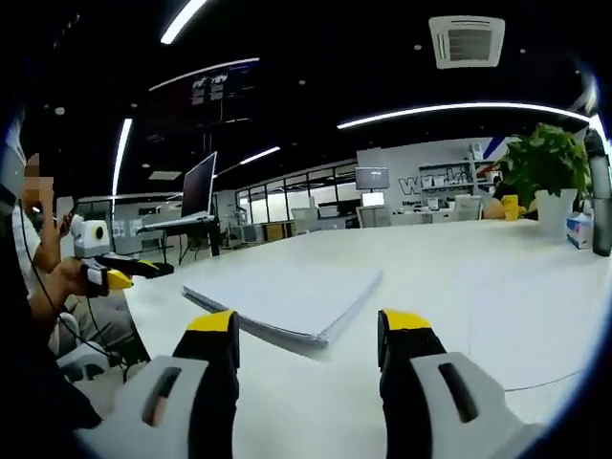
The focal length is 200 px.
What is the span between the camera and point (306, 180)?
5482 millimetres

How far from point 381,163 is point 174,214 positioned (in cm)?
613.5

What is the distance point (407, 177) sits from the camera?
4716mm

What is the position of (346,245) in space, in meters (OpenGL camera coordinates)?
(0.142, -0.066, -0.708)

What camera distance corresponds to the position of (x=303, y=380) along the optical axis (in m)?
0.11

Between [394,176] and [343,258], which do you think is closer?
[343,258]

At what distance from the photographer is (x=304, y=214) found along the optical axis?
10.705ft

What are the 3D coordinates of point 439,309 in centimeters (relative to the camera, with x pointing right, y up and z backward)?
(14.5, -9.0, -17.2)

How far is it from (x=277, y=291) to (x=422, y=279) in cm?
21.8

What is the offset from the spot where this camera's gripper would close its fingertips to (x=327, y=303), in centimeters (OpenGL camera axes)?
(1.1, -2.8, -7.9)

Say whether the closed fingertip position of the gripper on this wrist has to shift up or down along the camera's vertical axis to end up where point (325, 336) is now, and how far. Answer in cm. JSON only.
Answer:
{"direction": "down", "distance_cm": 3.6}

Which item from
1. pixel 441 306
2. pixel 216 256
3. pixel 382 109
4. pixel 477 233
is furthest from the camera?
pixel 382 109

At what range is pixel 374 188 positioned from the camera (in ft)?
10.19

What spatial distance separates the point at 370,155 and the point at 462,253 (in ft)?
17.82

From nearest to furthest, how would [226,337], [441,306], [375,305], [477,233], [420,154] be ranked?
[226,337] → [441,306] → [375,305] → [477,233] → [420,154]

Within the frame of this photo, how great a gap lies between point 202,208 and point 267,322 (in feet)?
2.08

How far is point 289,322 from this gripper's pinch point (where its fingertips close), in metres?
0.06

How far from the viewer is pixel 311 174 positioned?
552.9cm

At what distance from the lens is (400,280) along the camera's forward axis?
286 mm

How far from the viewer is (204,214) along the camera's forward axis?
65.1cm

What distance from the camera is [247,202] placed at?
18.197 feet

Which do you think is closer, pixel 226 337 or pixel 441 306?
pixel 226 337

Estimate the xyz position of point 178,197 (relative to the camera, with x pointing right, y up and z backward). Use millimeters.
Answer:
(-3824, 872, -5074)

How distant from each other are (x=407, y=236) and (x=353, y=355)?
668mm

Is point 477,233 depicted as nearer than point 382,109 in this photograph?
Yes

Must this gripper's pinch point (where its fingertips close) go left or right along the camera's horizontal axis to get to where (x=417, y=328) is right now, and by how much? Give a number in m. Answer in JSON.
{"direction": "right", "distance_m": 0.042}

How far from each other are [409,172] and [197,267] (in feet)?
17.55
